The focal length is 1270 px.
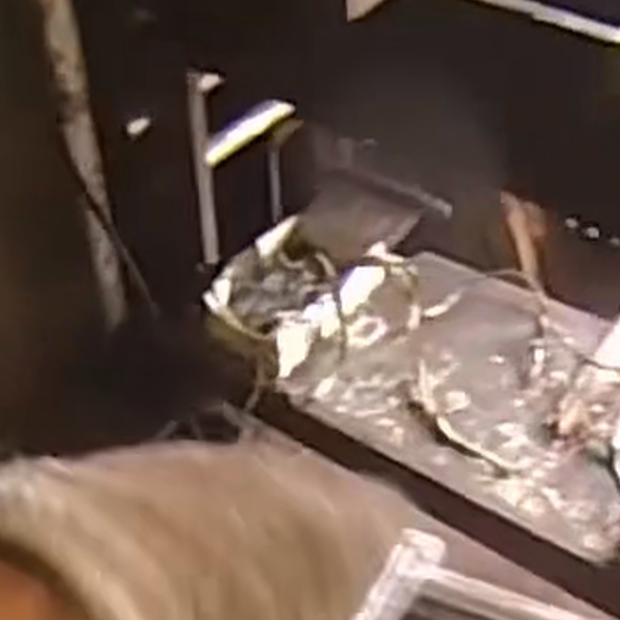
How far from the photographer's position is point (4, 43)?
1.439 m

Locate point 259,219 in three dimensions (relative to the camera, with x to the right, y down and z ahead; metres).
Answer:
(-0.062, -0.111, 1.572)

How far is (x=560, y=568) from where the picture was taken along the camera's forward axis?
51.73 inches

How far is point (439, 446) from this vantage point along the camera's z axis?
4.510 ft

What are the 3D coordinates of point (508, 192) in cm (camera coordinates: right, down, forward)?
(28.4, -16.7, 184.5)

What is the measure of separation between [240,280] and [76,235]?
0.812 feet

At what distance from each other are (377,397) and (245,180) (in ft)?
1.058

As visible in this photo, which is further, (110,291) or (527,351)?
(110,291)

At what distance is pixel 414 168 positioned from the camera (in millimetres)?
1854

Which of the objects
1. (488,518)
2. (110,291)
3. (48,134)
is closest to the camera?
(488,518)

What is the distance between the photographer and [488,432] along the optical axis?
1376mm

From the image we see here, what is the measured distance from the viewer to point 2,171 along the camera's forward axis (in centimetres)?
150.7

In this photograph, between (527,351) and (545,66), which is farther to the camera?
(545,66)

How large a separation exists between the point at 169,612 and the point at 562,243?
5.342ft

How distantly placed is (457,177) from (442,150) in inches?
1.73

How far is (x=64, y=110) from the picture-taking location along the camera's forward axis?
1526 millimetres

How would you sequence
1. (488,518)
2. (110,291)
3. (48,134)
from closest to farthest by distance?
(488,518) < (48,134) < (110,291)

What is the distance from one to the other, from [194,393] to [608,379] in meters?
0.552

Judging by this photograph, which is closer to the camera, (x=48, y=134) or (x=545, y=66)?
(x=48, y=134)

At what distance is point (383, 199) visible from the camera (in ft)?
5.347

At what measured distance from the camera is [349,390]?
1413mm

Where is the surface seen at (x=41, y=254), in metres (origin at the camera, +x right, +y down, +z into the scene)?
(-0.334, -0.068, 1.588)

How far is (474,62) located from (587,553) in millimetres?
791
